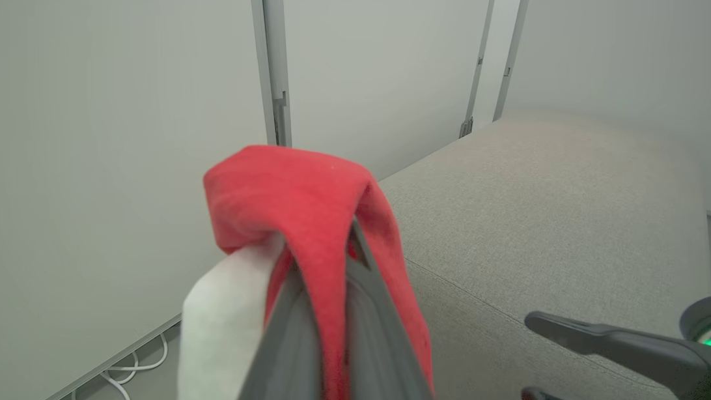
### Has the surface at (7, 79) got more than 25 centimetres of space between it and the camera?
Yes.

